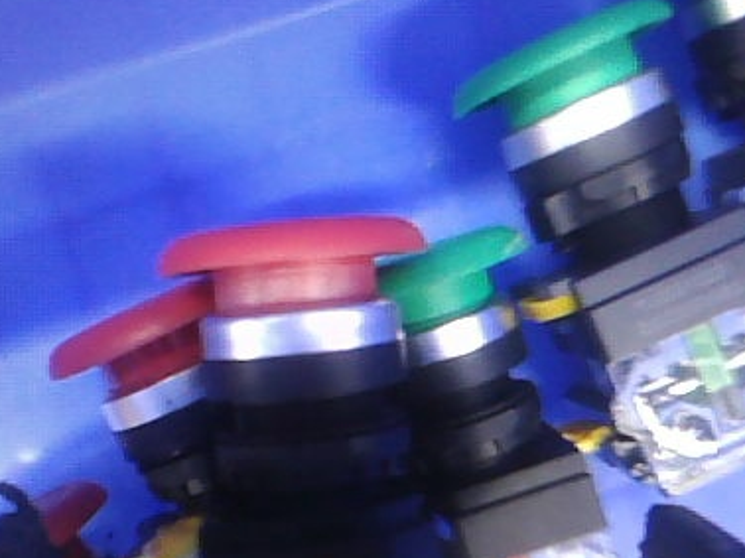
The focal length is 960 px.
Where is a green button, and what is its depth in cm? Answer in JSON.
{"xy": [590, 56], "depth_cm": 15.2}
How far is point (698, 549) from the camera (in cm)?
9.6
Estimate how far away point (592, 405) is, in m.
0.172
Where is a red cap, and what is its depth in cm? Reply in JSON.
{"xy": [304, 263], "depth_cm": 12.7}
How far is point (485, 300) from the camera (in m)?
0.156
